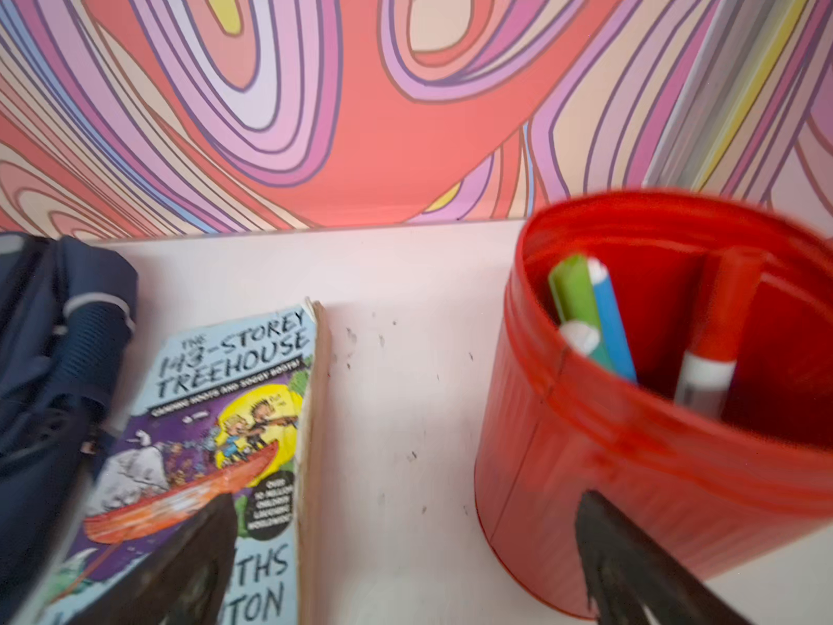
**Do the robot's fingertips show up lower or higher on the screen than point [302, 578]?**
higher

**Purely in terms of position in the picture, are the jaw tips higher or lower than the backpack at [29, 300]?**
lower

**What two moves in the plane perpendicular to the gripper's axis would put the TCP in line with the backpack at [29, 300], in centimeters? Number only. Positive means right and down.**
(-29.8, 2.4)

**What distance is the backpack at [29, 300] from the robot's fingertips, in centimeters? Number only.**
34.8

